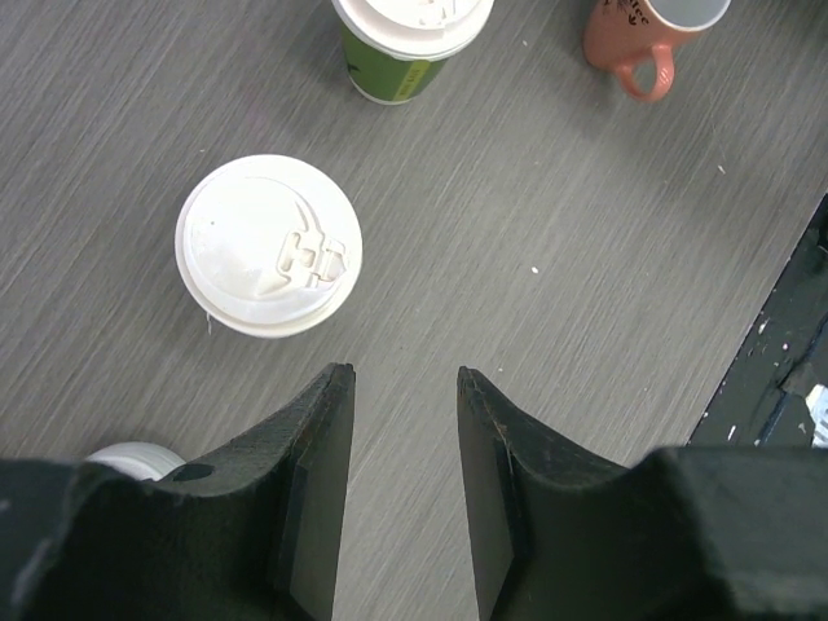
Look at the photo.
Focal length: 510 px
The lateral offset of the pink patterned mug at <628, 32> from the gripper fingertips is 14.7 centimetres right.
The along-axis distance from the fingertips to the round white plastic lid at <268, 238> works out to 10.1 centimetres.
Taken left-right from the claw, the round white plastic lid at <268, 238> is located 6.6 centimetres left.
